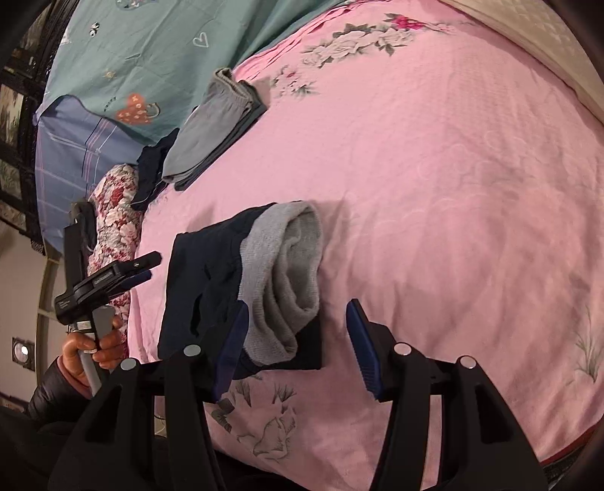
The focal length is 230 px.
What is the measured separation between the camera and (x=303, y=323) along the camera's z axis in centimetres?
14.5

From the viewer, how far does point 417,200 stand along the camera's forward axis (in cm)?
15.8

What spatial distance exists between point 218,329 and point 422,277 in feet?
0.416

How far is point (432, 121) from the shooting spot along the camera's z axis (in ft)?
0.551

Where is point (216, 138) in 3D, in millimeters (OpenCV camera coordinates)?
(-156, -202, 383)

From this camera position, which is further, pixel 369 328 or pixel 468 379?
pixel 369 328

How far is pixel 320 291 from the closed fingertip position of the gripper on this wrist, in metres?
0.055

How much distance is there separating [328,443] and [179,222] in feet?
1.529

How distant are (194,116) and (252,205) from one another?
34.5 cm

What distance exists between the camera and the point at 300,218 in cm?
17.4

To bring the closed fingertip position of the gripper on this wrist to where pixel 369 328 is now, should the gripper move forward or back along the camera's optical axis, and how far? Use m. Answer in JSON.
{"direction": "back", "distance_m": 0.040}

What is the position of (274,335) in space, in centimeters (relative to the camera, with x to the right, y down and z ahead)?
(-1.6, 5.7, 13.8)

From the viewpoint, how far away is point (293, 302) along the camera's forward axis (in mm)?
145

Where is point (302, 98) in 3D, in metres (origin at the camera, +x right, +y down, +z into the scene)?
(0.005, -0.231, 0.308)

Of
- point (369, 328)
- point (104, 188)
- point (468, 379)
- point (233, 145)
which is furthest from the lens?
point (104, 188)

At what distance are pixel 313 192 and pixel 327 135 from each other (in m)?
0.078

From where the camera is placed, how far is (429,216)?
148 mm

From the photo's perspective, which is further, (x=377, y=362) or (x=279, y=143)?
(x=279, y=143)

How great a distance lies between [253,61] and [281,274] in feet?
1.906

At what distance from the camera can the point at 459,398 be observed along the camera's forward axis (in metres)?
0.047

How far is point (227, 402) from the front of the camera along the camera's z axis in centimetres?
19.0

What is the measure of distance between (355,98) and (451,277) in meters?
0.236

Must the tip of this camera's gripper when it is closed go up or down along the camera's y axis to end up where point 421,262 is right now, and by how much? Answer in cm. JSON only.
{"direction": "up", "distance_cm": 2.5}

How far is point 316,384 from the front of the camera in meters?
0.149

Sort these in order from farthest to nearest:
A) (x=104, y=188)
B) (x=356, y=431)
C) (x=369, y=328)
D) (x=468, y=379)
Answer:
(x=104, y=188)
(x=356, y=431)
(x=369, y=328)
(x=468, y=379)

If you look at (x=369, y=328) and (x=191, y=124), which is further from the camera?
(x=191, y=124)

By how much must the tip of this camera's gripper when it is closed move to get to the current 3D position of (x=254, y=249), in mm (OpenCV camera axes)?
(-32, -34, 30)
